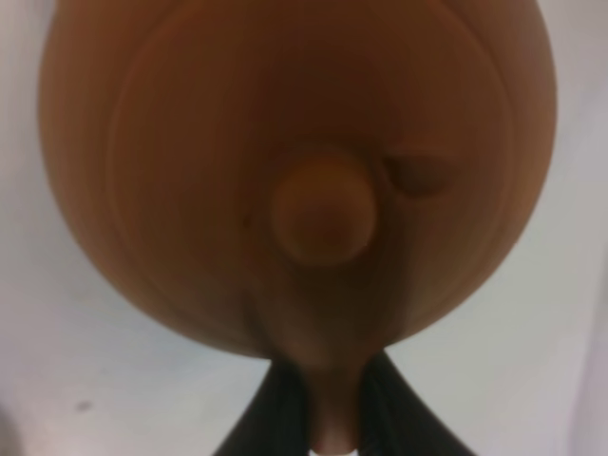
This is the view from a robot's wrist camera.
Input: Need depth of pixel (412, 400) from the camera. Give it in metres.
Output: Approx. 0.094 metres
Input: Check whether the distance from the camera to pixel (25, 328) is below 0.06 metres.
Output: No
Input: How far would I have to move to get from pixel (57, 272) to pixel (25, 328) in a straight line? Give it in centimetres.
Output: Approx. 1.6 centimetres
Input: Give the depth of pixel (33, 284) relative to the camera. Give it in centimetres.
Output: Approx. 13.6 centimetres
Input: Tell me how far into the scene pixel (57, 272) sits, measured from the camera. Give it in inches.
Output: Approx. 5.4 inches
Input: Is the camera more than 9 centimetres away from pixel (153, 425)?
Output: Yes
